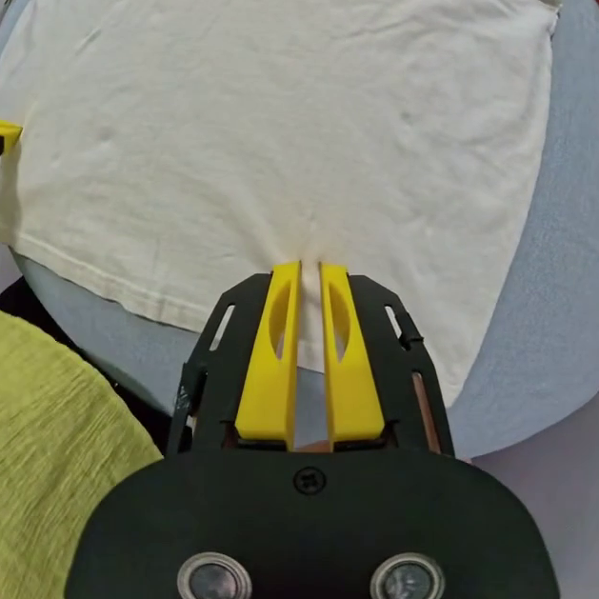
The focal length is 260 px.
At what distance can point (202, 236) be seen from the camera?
8.29 inches

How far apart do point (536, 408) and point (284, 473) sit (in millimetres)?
438

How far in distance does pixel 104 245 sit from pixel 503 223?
37.8 centimetres

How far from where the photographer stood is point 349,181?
192 mm

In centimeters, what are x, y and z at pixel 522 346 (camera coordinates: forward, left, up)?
(24.1, -25.8, -6.0)

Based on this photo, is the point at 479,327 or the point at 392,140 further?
the point at 479,327

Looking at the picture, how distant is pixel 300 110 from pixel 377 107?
0.062 m

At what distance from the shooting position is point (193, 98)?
0.559 feet

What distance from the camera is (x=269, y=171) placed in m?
0.191

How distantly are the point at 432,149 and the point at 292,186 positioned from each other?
0.120m

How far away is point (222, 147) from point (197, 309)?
0.141 m

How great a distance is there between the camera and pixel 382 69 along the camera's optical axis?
0.157 metres

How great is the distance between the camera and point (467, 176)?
0.183m

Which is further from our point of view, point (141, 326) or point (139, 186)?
point (141, 326)

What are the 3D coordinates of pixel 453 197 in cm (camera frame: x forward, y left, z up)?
(19.0, -13.0, 8.5)

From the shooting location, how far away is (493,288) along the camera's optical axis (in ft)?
0.711

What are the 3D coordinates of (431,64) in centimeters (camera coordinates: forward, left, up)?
(15.1, -10.9, 19.6)

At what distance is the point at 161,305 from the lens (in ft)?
0.766

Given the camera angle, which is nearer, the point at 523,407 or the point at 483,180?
the point at 483,180

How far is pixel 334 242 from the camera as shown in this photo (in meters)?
0.208

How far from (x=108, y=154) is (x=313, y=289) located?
0.228 m

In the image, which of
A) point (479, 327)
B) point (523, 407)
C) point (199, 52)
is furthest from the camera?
point (523, 407)

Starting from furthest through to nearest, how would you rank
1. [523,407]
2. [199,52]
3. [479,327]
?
1. [523,407]
2. [479,327]
3. [199,52]
